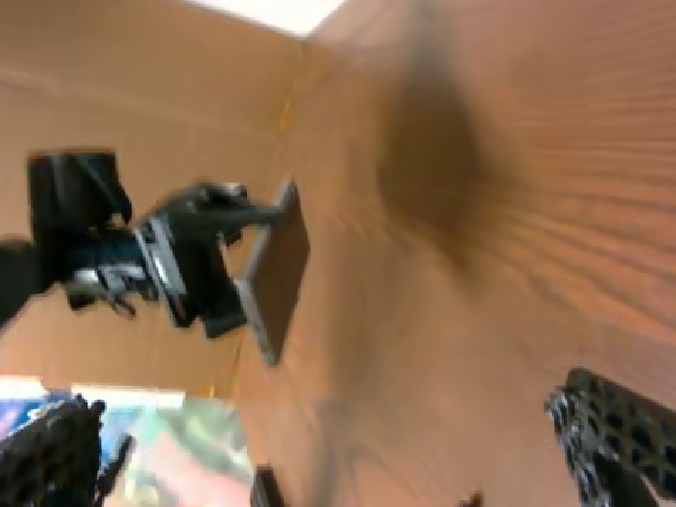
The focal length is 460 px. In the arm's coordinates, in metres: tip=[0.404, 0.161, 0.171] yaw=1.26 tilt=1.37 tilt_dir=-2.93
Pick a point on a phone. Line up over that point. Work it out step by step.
Phone: at (276, 270)
Going straight down, the gripper lands: right of the picture
Offset right in the picture ≈ -0.181 m
Offset up in the picture ≈ 0.150 m
Picture right, in the arm's axes = (cos(yaw), sin(yaw)) = (cos(1.26), sin(1.26)) = (0.306, 0.952)
Picture up, in the arm's axes = (-sin(yaw), cos(yaw)) = (-0.952, 0.306)
Move = offset right × picture right + offset up × picture up = -0.181 × (0.306, 0.952) + 0.150 × (-0.952, 0.306) = (-0.198, -0.126) m
Goal = tip + move = (0.404, 0.161) + (-0.198, -0.126) = (0.206, 0.035) m
Distance to move = √((-0.198)² + (-0.126)²) = 0.235 m
Lined up to begin with (within 0.02 m)? 0.235 ≥ 0.02, so no
